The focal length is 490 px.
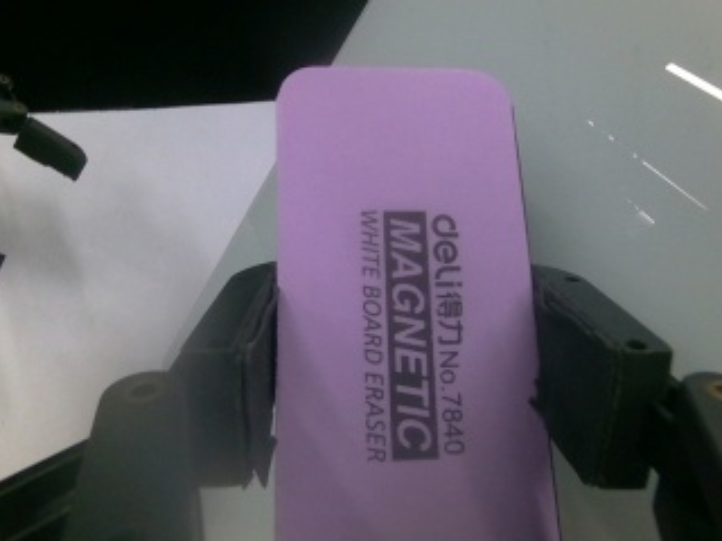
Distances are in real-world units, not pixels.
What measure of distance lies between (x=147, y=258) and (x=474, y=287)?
0.330 m

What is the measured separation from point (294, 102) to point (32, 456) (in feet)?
0.873

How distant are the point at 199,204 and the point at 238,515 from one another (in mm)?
261

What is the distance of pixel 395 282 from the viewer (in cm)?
8.1

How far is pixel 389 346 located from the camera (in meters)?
0.079

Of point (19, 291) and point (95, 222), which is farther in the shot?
point (95, 222)

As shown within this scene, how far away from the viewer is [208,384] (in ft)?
0.215

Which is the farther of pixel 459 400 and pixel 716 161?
pixel 716 161

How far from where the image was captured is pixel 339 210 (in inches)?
3.26

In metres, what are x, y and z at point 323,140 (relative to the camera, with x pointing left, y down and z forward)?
(0.007, -0.023, 0.086)

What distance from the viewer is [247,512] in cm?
22.3

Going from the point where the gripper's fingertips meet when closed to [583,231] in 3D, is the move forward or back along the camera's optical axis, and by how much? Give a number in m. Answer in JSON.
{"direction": "forward", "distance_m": 0.024}

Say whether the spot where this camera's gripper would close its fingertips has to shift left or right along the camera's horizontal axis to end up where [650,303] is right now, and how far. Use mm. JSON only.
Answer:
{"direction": "right", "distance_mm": 64}

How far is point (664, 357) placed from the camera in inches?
2.55

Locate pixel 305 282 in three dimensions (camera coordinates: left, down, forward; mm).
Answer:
(9, 2, 79)

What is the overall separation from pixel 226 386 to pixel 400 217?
39 millimetres

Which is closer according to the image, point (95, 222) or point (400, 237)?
point (400, 237)

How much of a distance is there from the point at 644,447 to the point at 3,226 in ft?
1.354

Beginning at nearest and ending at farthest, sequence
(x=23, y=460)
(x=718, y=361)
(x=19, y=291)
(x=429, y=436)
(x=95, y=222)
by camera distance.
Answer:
(x=429, y=436) → (x=718, y=361) → (x=23, y=460) → (x=19, y=291) → (x=95, y=222)

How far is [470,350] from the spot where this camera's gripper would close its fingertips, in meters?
0.034

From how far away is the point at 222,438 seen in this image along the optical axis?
0.068 metres

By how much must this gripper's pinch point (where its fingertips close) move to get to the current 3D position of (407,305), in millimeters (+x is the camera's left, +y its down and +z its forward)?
(1, -1, -32)

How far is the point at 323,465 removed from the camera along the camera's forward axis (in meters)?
0.075

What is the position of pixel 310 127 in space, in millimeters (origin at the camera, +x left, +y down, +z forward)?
(9, -25, 86)

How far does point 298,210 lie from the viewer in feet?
0.271

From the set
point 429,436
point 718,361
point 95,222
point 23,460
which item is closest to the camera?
point 429,436

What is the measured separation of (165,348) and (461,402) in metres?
0.278
